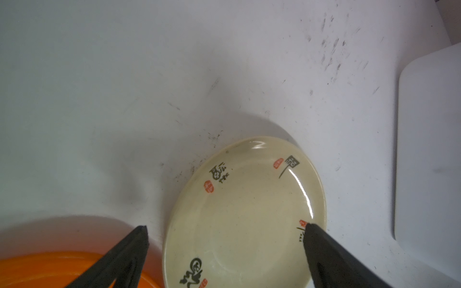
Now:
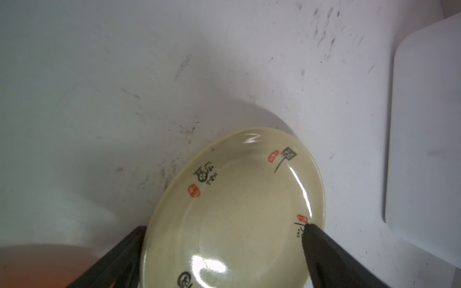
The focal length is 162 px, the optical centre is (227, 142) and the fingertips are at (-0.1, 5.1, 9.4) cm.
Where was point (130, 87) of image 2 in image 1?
[174, 101]
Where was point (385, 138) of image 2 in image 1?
[392, 155]
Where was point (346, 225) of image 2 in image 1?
[353, 236]
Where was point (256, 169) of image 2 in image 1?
[263, 173]
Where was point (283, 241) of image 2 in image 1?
[285, 243]
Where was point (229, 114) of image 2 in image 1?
[247, 125]
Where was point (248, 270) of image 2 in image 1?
[252, 266]
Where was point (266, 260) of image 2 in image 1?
[269, 259]
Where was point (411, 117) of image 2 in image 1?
[416, 136]
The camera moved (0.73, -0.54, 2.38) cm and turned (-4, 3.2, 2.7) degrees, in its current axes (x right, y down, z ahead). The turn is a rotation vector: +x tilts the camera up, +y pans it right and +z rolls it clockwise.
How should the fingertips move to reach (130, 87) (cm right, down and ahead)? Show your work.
In image 1: (174, 101)
Lens distortion: small
Without the rotation = (174, 101) rotated by (4, -3.2, -2.7) degrees = (160, 91)
Shift in x = 160 - 130 = 30 px
Pixels from centre = 160 - 227 = -67 px
Depth = (focal length · move right - pixels from centre · move ahead) / shift = (162 · 0.73 - (-67) · 2.38) / 30 = (118.26 - (-159.46)) / 30 = 277.72 / 30 = 9.3 cm
Right of the camera ≈ -5.5 cm
Down from the camera ≈ -2.9 cm
From the fingertips = (right, down, depth) - fingertips = (-5.5, -2.9, 9.3) - (-0.1, 5.1, 9.4) = (-5.4, -8.0, -0.1) cm
Would the fingertips close on that exact spot? no
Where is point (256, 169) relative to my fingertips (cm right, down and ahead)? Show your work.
In image 1: (263, 173)
Lens distortion: small
Without the rotation = (263, 173) rotated by (4, -3.2, -2.7) degrees = (254, 160)
Shift in y = 160 - 169 = -9 px, too small to triangulate
Depth ≈ 12.4 cm
Right of the camera = (x - centre x) · depth / focal length = (256 - 227) · 12.4 / 162 = 2.2 cm
Down from the camera = (y - centre y) · depth / focal length = (169 - 142) · 12.4 / 162 = 2.1 cm
From the fingertips = (right, down, depth) - fingertips = (2.2, 2.1, 12.4) - (-0.1, 5.1, 9.4) = (2.3, -3.0, 3.0) cm
Would the fingertips close on that exact spot? no
